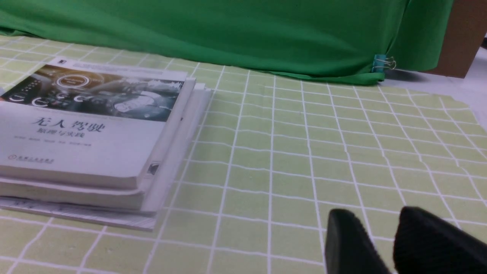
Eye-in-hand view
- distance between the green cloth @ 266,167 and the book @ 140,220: 149 mm.
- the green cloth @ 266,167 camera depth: 389 mm.
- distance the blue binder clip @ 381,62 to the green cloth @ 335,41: 91 mm.
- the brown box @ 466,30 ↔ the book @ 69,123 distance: 677 mm.
